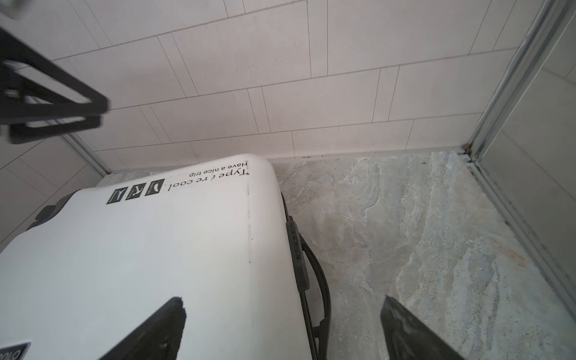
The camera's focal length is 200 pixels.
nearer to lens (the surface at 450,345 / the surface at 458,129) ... the surface at 450,345
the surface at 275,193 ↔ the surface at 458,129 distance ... 540 mm
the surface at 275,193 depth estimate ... 254 mm
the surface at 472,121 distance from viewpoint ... 486 mm
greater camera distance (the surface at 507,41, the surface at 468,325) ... the surface at 507,41
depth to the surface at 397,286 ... 340 mm
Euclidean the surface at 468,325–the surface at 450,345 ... 40 mm
